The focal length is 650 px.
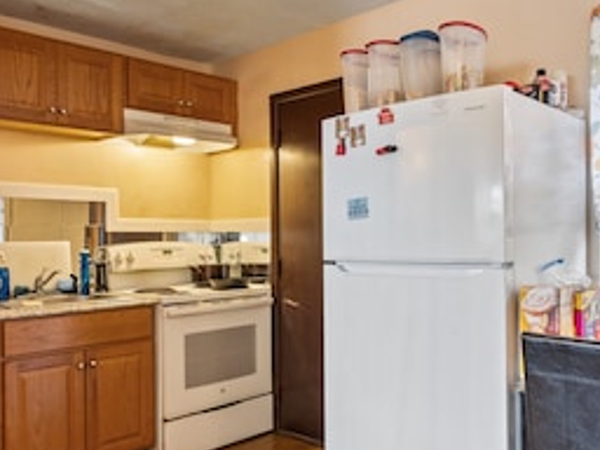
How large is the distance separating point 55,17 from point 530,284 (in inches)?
113

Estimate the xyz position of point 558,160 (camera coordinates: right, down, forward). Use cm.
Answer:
(94, -23, 231)

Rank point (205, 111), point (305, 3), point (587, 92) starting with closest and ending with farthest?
point (587, 92) → point (305, 3) → point (205, 111)

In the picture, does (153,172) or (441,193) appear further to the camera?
(153,172)

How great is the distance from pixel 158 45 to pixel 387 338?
266cm

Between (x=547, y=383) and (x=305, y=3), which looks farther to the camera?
(x=305, y=3)

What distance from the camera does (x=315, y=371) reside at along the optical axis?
370 centimetres

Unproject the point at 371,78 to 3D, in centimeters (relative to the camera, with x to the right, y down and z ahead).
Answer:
(27, -54, 244)

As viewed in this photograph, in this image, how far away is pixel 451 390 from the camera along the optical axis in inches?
81.3

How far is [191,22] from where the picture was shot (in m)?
3.65

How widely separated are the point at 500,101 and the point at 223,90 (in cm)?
248

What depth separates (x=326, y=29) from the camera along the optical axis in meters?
3.71

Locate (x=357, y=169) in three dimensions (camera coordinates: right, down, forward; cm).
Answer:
(22, -20, 237)

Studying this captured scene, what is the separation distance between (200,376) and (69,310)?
82cm

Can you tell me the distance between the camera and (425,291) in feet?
7.00

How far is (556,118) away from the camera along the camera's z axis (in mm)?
2304

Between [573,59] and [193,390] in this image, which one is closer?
[573,59]

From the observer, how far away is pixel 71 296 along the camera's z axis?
3486mm

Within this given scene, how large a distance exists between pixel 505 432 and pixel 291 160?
227cm

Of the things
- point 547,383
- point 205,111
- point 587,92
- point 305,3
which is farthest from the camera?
point 205,111

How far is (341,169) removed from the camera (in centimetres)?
244

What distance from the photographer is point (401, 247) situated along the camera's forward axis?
7.23 ft

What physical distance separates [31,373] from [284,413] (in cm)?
151
